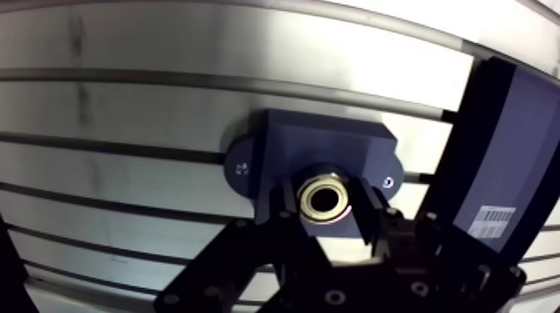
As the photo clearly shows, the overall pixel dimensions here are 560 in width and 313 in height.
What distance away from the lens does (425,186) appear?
0.713 feet

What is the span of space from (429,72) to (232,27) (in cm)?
12.2

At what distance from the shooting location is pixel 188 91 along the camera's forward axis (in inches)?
7.09

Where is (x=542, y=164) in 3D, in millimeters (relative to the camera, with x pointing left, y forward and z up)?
(-243, 205, -4)

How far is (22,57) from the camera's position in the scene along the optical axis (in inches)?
6.32

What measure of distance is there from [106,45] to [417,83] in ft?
0.626

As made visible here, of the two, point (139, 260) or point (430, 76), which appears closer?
point (430, 76)

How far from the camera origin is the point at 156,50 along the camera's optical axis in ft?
0.548

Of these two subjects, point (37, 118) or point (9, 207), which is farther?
point (9, 207)

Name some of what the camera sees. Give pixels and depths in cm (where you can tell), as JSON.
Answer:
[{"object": "slotted aluminium tabletop", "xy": [167, 51], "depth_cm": 16.8}, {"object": "small silvery metal ring bearing", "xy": [306, 199]}, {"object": "dark blue flanged block housing", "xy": [333, 141], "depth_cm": 17.1}, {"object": "dark blue shallow tray", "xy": [500, 141]}]

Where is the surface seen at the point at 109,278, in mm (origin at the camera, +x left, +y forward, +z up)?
(149, 260, -112)

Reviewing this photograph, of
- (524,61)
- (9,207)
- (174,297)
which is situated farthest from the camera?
(9,207)

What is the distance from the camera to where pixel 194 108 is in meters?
0.186

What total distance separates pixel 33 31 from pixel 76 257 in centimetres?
20.0

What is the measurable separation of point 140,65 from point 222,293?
0.446 ft

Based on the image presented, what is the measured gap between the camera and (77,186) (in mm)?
210

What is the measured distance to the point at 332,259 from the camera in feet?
0.820

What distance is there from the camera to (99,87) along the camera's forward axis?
0.577 ft
